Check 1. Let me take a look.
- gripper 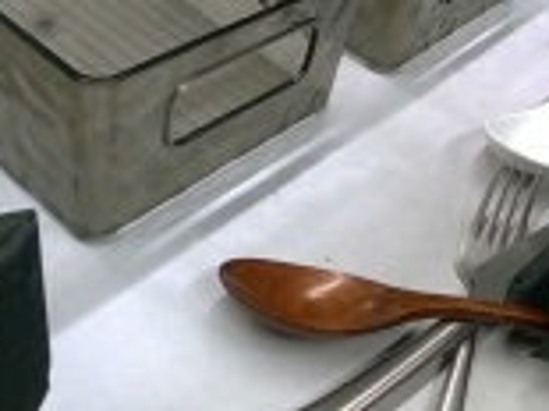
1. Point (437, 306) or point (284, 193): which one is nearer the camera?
point (437, 306)
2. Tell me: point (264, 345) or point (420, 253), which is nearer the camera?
point (264, 345)
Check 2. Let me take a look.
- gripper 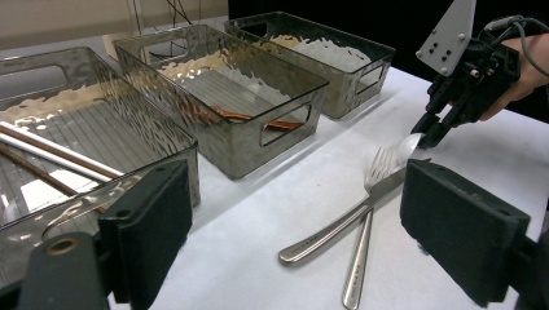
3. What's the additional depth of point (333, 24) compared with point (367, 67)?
0.780 meters
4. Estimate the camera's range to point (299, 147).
0.362 meters
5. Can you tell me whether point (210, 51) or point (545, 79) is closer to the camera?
point (545, 79)
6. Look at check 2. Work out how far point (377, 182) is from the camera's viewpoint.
0.318 meters
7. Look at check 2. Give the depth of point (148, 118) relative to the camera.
0.298 meters
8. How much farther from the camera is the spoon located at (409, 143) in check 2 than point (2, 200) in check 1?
0.065 meters
